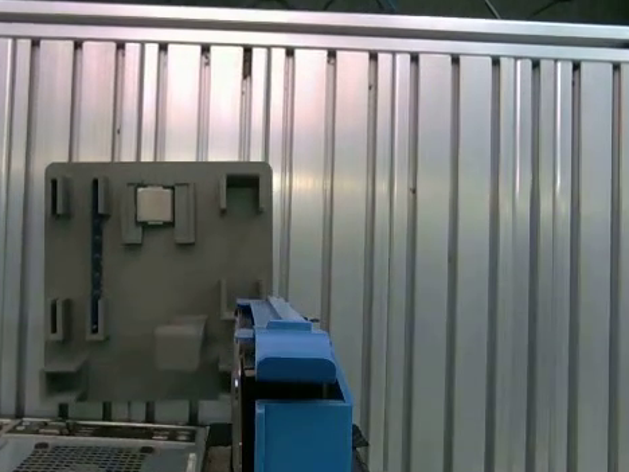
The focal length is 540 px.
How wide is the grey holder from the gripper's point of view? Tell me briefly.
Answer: The grey holder: about 8.0 inches.
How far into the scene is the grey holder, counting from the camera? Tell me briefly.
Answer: Depth: 19.2 inches.
